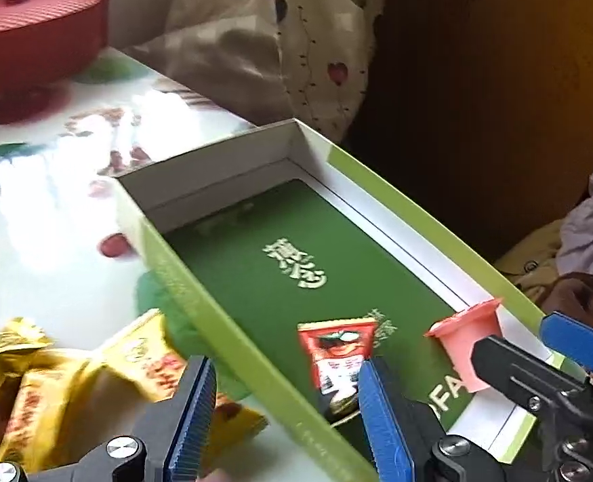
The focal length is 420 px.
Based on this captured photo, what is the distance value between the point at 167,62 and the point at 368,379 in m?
0.655

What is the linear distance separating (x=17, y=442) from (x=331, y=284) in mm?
186

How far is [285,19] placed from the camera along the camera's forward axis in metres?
0.601

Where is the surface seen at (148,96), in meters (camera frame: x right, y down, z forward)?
(-0.143, -0.142, 0.371)

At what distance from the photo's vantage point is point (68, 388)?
0.149 m

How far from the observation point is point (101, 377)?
0.574ft

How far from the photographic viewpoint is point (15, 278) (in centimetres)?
20.0

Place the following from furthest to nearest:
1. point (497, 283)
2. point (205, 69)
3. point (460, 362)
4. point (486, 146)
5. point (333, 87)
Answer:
1. point (486, 146)
2. point (333, 87)
3. point (205, 69)
4. point (497, 283)
5. point (460, 362)

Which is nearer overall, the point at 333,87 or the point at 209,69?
the point at 209,69

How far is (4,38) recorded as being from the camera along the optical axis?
304mm

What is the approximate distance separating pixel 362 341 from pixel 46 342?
0.502 feet

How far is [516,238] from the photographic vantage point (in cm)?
91.4

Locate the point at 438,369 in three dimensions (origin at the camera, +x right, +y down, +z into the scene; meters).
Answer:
(0.080, 0.071, 0.216)

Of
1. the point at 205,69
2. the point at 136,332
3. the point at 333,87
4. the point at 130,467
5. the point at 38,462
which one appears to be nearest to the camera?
the point at 130,467

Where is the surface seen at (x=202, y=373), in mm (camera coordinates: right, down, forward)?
(-26, 36, 109)

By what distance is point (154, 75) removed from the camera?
40.8 cm

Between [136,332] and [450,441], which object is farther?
[136,332]

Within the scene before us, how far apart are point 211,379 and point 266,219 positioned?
0.170m

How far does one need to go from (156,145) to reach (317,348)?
210 millimetres

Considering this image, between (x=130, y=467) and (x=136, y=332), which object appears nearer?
(x=130, y=467)

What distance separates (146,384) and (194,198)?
141 millimetres

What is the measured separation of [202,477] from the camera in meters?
0.152

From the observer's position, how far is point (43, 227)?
0.756 feet
